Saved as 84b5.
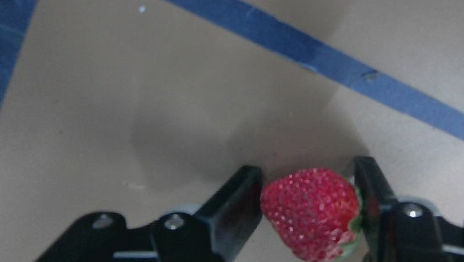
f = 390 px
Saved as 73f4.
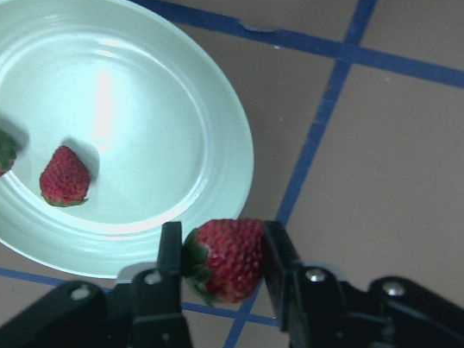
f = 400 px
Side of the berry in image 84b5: right.
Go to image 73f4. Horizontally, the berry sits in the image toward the left.
